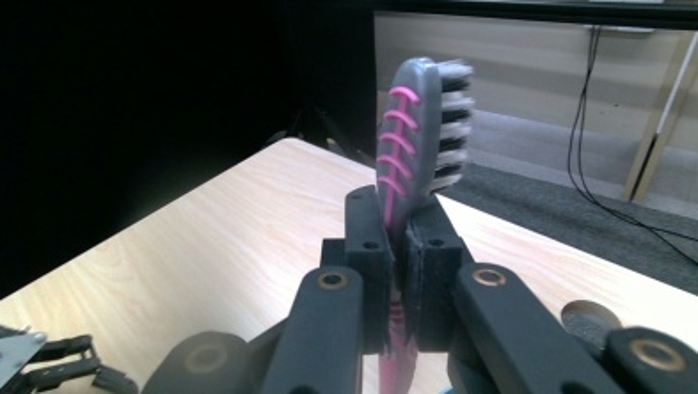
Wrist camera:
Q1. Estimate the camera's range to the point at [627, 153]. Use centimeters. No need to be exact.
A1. 131 cm

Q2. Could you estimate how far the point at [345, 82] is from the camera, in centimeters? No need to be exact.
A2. 140 cm

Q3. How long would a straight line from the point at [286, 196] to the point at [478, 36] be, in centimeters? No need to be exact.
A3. 113 cm

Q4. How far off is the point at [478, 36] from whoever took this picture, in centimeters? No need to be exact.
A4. 137 cm

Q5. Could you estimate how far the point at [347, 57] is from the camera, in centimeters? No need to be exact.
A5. 134 cm

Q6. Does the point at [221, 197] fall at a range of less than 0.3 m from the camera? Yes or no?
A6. no

